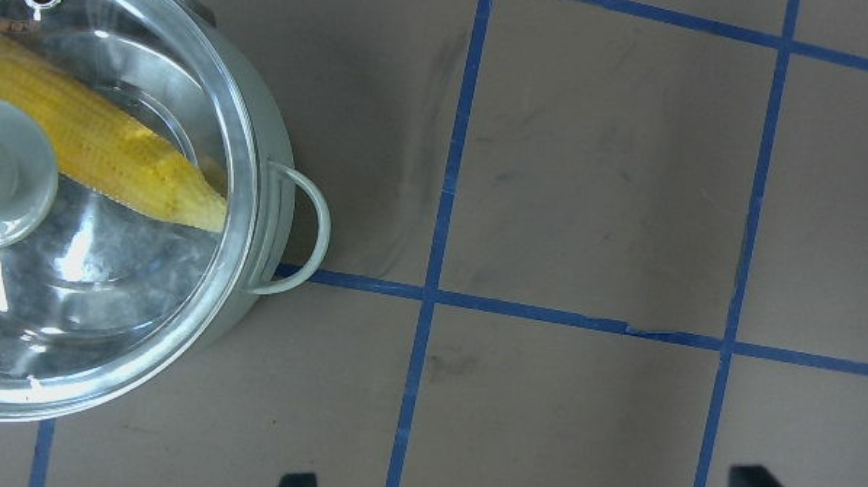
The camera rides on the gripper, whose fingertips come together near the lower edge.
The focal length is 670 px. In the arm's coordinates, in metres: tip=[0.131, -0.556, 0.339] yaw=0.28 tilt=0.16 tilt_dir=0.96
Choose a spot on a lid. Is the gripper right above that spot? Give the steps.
Lid: pixel (131, 180)
Spot straight below the gripper: (429, 318)
Error right in the image ≈ -0.174 m
Error up in the image ≈ 0.094 m
Image right, in the arm's axes = (cos(yaw), sin(yaw)) = (cos(0.28), sin(0.28)) = (0.961, 0.276)
Image up, in the arm's axes = (-sin(yaw), cos(yaw)) = (-0.276, 0.961)
Move = error right × image right + error up × image up = -0.174 × (0.961, 0.276) + 0.094 × (-0.276, 0.961) = (-0.193, 0.042) m
New position = tip + move = (0.131, -0.556) + (-0.193, 0.042) = (-0.062, -0.514) m
Distance to move = √((-0.193)² + 0.042²) = 0.198 m
Lined up (within 0.02 m)? 0.198 ≥ 0.02, so no
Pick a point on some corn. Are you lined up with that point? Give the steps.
Corn: pixel (102, 147)
Spot straight below the gripper: (429, 318)
Error right in the image ≈ -0.187 m
Error up in the image ≈ 0.112 m
Image right, in the arm's axes = (cos(yaw), sin(yaw)) = (cos(0.28), sin(0.28)) = (0.961, 0.276)
Image up, in the arm's axes = (-sin(yaw), cos(yaw)) = (-0.276, 0.961)
Move = error right × image right + error up × image up = -0.187 × (0.961, 0.276) + 0.112 × (-0.276, 0.961) = (-0.211, 0.056) m
New position = tip + move = (0.131, -0.556) + (-0.211, 0.056) = (-0.080, -0.500) m
Distance to move = √((-0.211)² + 0.056²) = 0.218 m
Lined up (within 0.02 m)? 0.218 ≥ 0.02, so no
